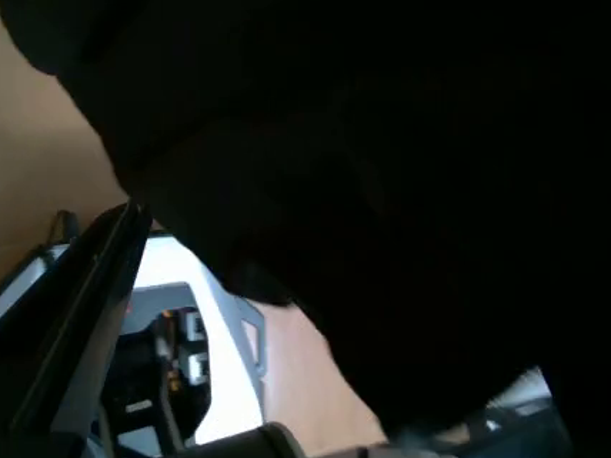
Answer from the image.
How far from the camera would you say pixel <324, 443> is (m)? 1.464 m.
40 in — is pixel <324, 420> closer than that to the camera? No.
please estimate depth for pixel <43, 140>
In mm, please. 983 mm.
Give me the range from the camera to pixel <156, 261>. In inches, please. 34.2 in.
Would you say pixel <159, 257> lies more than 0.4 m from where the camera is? Yes.
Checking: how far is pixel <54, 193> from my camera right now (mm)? 1002 mm.
